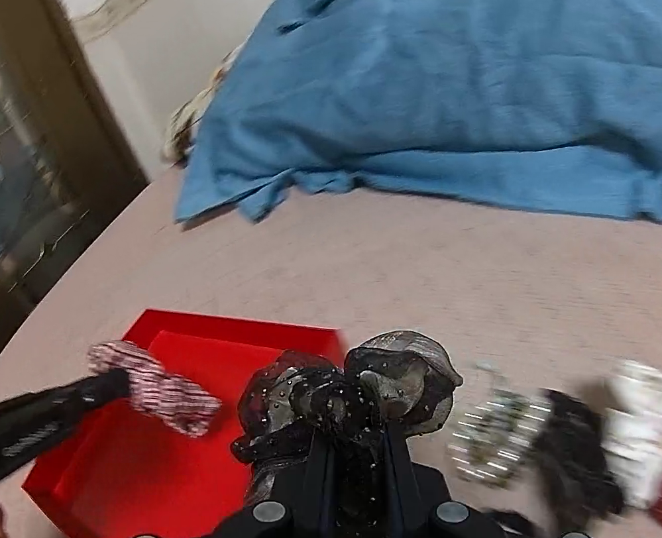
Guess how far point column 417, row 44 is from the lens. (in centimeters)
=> 44.5
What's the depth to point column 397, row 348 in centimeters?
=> 13.8
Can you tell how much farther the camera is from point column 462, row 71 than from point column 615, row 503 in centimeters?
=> 27.2
